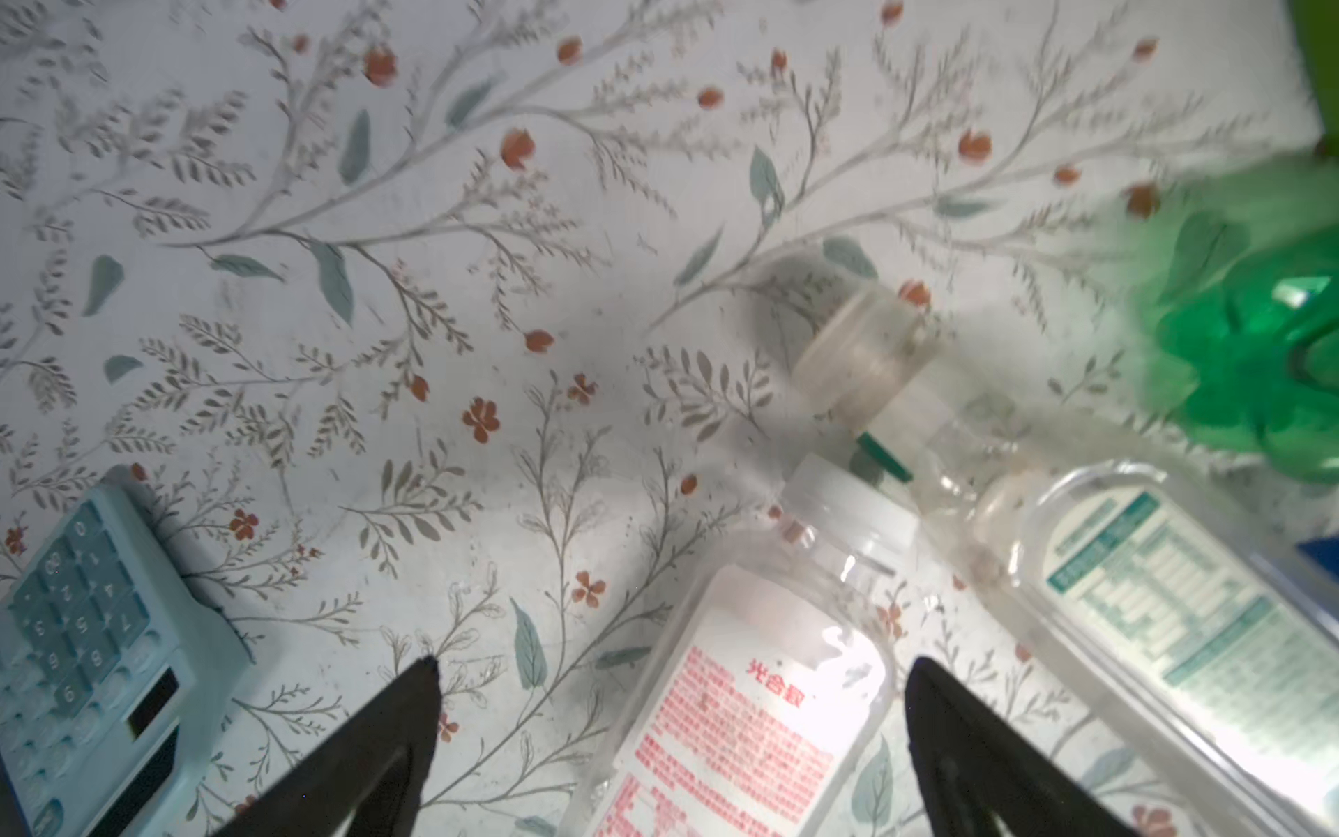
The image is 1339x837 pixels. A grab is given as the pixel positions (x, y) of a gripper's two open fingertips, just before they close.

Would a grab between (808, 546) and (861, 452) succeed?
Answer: Yes

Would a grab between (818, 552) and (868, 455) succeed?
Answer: Yes

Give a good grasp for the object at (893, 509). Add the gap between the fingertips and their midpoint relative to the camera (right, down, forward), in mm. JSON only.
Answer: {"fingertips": [[803, 542], [868, 455]], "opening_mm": 36, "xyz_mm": [58, 26, 164]}

